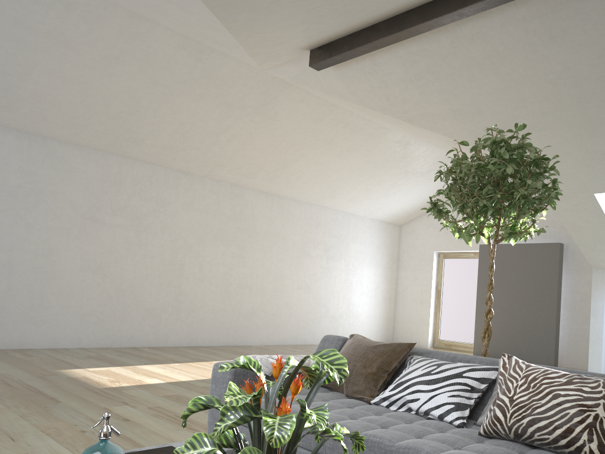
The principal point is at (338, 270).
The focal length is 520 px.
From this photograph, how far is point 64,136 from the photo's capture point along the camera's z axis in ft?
22.8

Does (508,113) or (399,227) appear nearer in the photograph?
(508,113)

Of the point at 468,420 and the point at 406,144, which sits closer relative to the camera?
the point at 468,420

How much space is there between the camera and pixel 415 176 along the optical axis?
10.1 m

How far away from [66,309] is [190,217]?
7.61ft

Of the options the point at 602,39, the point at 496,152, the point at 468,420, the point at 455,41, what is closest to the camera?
the point at 468,420

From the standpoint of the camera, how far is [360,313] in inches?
450

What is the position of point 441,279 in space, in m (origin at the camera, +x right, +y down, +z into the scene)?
(2.29, 0.20, 11.74)

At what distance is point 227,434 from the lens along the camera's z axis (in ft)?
3.74

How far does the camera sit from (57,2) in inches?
199

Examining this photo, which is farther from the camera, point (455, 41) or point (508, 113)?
point (508, 113)

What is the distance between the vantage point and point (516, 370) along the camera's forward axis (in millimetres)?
2176

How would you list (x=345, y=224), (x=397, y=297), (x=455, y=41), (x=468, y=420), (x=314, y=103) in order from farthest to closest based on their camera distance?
(x=397, y=297) > (x=345, y=224) > (x=314, y=103) > (x=455, y=41) > (x=468, y=420)

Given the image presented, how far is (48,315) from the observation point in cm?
695

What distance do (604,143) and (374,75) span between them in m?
2.63

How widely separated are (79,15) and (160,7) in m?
1.37

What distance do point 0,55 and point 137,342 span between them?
409 centimetres

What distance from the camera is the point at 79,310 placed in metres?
7.22

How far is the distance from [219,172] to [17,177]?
289 cm

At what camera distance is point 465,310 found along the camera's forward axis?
37.0ft

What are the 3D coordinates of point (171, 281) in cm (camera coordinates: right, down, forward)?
(-262, 17, 821)

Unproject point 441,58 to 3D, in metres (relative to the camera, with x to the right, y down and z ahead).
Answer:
(1.05, -2.17, 5.37)

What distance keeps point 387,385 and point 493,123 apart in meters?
4.18
